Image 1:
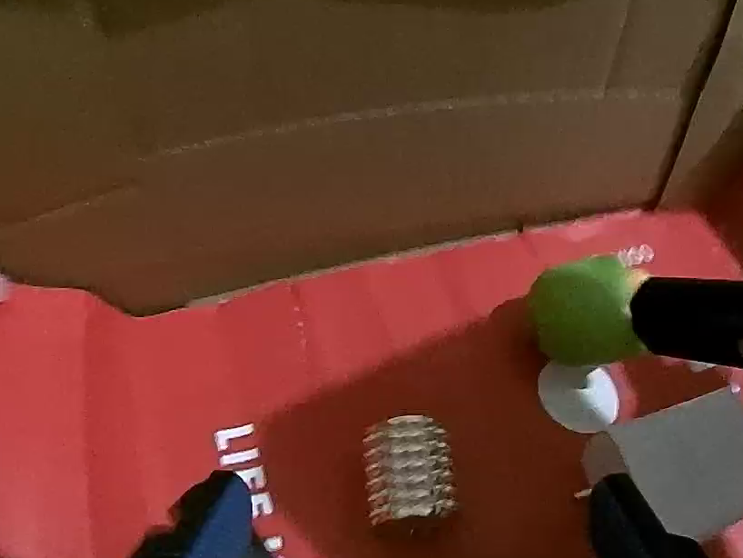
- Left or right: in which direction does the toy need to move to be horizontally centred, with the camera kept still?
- left
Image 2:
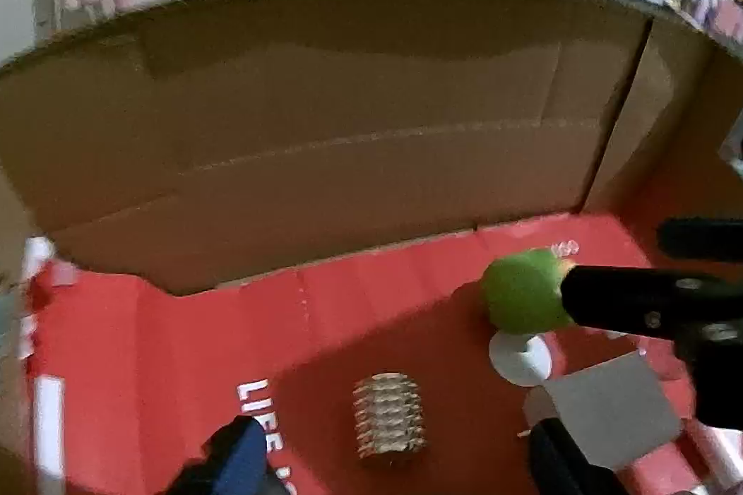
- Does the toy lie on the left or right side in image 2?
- right
